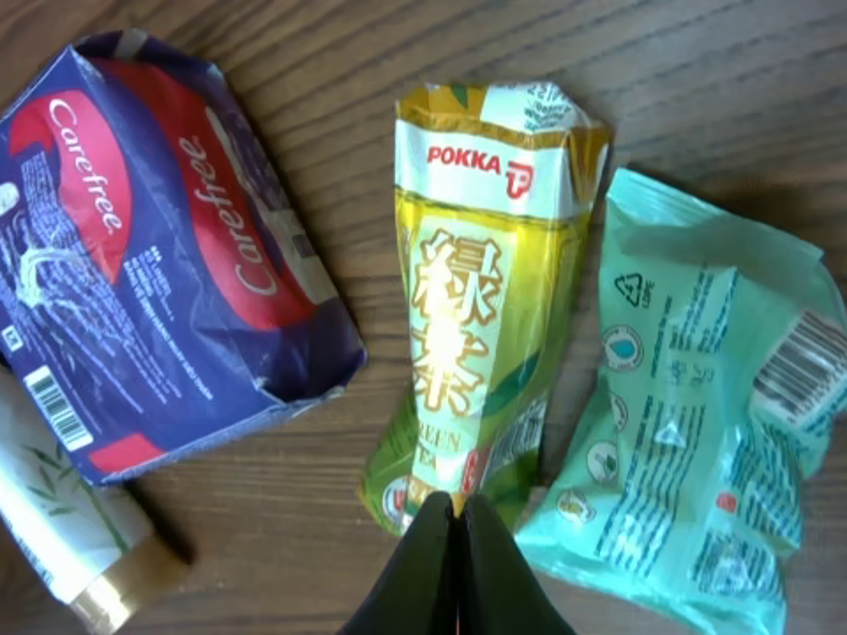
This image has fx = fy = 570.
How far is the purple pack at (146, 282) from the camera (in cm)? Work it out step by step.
Actual size ~ 12.2 cm
Endpoints: (35, 81), (232, 438)
Apparent size = sqrt((232 - 35)**2 + (438 - 81)**2) = 408 px
Distance = focal length * actual size / apparent size = 570 * 12.2 / 408 = 17.0 cm
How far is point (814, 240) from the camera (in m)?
0.155
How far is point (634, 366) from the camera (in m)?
0.156
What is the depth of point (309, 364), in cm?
18.6
